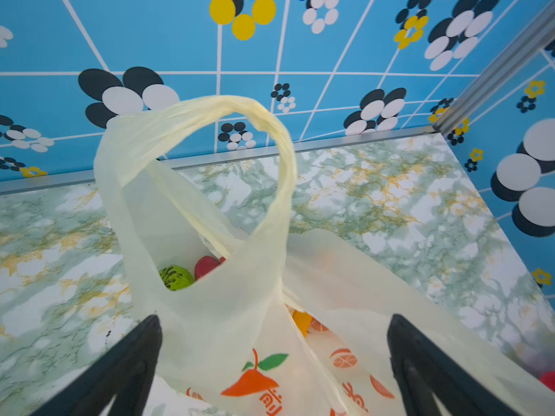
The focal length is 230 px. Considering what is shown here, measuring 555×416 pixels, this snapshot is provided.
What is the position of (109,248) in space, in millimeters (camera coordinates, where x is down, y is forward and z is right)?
(64, 389, -285)

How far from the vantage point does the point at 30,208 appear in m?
0.392

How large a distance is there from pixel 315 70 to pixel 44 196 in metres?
0.533

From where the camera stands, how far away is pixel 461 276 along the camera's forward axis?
0.482 meters

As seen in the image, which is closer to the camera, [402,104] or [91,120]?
[91,120]

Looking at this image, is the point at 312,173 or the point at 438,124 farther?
the point at 438,124

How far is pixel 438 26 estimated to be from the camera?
0.408 meters

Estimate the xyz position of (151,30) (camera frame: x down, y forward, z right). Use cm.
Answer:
(-21.7, 28.7, -16.5)

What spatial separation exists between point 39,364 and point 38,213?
8.81 inches

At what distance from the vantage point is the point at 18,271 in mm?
356

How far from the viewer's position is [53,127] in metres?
0.360

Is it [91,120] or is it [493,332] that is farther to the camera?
[493,332]

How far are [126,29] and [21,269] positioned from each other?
377 millimetres

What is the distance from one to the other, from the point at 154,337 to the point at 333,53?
451mm

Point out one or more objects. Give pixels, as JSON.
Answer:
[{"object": "bumpy green fruit", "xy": [174, 278]}, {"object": "red strawberry", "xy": [205, 266]}]

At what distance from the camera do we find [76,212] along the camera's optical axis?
15.86 inches

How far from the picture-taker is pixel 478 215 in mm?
547

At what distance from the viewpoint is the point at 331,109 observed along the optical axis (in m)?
0.515
